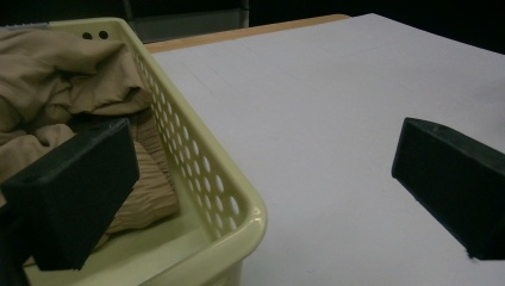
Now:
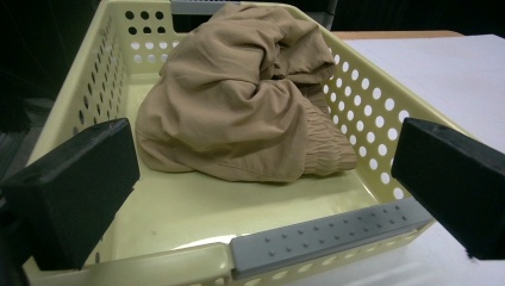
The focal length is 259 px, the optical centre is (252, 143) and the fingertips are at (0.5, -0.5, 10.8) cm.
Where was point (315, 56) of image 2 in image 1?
[122, 81]
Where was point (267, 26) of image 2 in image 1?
[11, 63]
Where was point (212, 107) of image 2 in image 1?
out of view
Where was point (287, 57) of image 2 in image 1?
[93, 87]
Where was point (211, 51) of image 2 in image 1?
out of view
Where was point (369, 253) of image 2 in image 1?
out of view
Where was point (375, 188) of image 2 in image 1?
[207, 228]
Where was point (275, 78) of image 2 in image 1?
[78, 116]
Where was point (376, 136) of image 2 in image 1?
[199, 166]
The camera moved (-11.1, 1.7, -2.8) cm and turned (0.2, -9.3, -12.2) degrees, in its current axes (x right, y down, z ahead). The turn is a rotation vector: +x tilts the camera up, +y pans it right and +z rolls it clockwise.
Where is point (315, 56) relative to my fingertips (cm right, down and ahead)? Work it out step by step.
Same point in image 1: (122, 81)
Lens distortion: small
Corrected for the turn = (122, 81) rotated by (-0.2, 9.3, 12.2) degrees = (185, 65)
Parallax in x = 185 - 315 = -130 px
Pixels from centre = 185 - 252 = -67 px
Depth = (focal length · move right - pixels from centre · move ahead) / parallax = (259 · (-11.1) - (-67) · (-2.8)) / (-130) = (-2874.9 - 187.6) / (-130) = -3062.5 / (-130) = 23.6 cm
Right of the camera = (x - centre x) · depth / focal length = (315 - 252) · 23.6 / 259 = 5.7 cm
Down from the camera = (y - centre y) · depth / focal length = (56 - 143) · 23.6 / 259 = -7.9 cm
From the fingertips = (right, down, depth) - fingertips = (5.7, -7.9, 23.6) - (0.5, -0.5, 10.8) = (5.2, -7.4, 12.8) cm
Between the fingers? no
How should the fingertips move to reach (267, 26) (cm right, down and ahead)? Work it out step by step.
Same point in image 1: (11, 63)
Lens distortion: small
Corrected for the turn = (11, 63) rotated by (-0.2, 9.3, 12.2) degrees = (98, 34)
Parallax in x = 98 - 267 = -169 px
Pixels from centre = 98 - 252 = -154 px
Depth = (focal length · move right - pixels from centre · move ahead) / parallax = (259 · (-11.1) - (-154) · (-2.8)) / (-169) = (-2874.9 - 431.2) / (-169) = -3306.1 / (-169) = 19.6 cm
Right of the camera = (x - centre x) · depth / focal length = (267 - 252) · 19.6 / 259 = 1.1 cm
Down from the camera = (y - centre y) · depth / focal length = (26 - 143) · 19.6 / 259 = -8.9 cm
From the fingertips = (right, down, depth) - fingertips = (1.1, -8.9, 19.6) - (0.5, -0.5, 10.8) = (0.6, -8.4, 8.8) cm
Between the fingers? no
